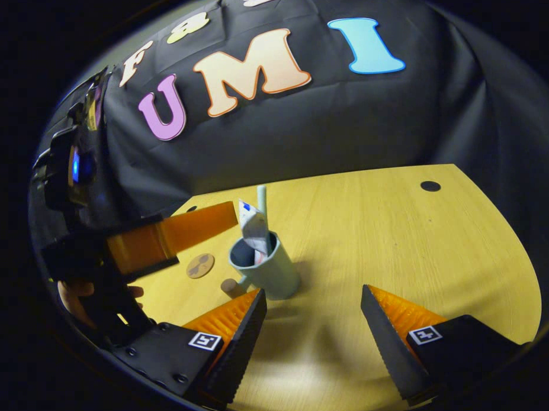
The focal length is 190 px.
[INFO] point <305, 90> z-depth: 45.1 cm
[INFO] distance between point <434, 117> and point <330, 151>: 36.5 cm
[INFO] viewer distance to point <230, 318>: 10.0 cm
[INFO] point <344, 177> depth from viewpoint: 55.2 cm
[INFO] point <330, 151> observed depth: 55.0 cm
